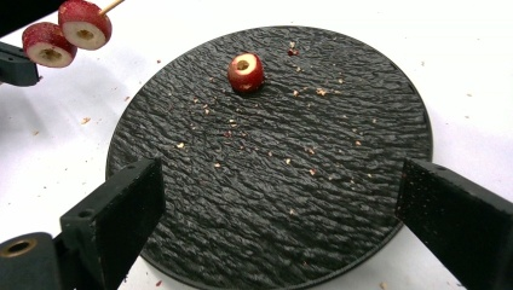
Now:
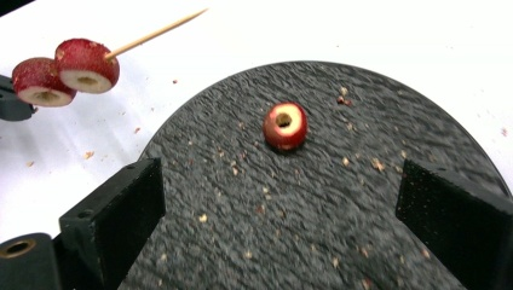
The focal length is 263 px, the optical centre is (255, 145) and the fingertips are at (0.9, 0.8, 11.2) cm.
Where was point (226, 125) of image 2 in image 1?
[199, 79]
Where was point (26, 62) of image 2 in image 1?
[33, 25]
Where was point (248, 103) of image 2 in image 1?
[217, 63]
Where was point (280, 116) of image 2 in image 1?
[240, 62]
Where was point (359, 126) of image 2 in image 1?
[305, 68]
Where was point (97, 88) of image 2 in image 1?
[93, 44]
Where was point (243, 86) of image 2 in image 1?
[212, 51]
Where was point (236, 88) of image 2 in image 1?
[206, 53]
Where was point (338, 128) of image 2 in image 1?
[289, 72]
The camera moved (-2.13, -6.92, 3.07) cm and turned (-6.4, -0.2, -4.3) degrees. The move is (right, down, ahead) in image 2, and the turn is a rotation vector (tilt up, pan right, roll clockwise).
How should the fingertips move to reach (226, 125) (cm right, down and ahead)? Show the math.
In image 1: (199, 79)
Lens distortion: small
Corrected for the turn = (199, 79) rotated by (6.4, 0.2, 4.3) degrees = (204, 43)
Disparity in y = 43 − 125 = -82 px
Pixels from centre = 43 − 145 = -102 px
Depth = (focal length × move down − pixels from centre × move ahead) / disparity = (263 × (-6.92) − (-102) × 3.07) / (-82) = (-1819.96 − (-313.14)) / (-82) = -1506.82 / (-82) = 18.4 cm
Right of the camera = (x − centre x) × depth / focal length = (226 − 255) × 18.4 / 263 = -2.0 cm
Down from the camera = (y − centre y) × depth / focal length = (125 − 145) × 18.4 / 263 = -1.4 cm
Offset = (right, down, depth) − fingertips = (-2.0, -1.4, 18.4) − (0.9, 0.8, 11.2) = (-2.9, -2.2, 7.2) cm
If I closed now, would that point be between the fingertips? no
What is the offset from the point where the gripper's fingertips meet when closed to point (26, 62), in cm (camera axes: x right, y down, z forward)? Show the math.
In image 1: (33, 25)
Lens distortion: small
Corrected for the turn = (33, 25) rotated by (6.4, 0.2, 4.3) degrees = (32, -30)
Disparity in y = -30 − 62 = -92 px
Pixels from centre = -30 − 145 = -175 px
Depth = (focal length × move down − pixels from centre × move ahead) / disparity = (263 × (-6.92) − (-175) × 3.07) / (-92) = (-1819.96 − (-537.25)) / (-92) = -1282.71 / (-92) = 13.9 cm
Right of the camera = (x − centre x) × depth / focal length = (26 − 255) × 13.9 / 263 = -12.1 cm
Down from the camera = (y − centre y) × depth / focal length = (62 − 145) × 13.9 / 263 = -4.4 cm
Offset = (right, down, depth) − fingertips = (-12.1, -4.4, 13.9) − (0.9, 0.8, 11.2) = (-13.0, -5.2, 2.7) cm
If I closed now, would that point be between the fingertips? no
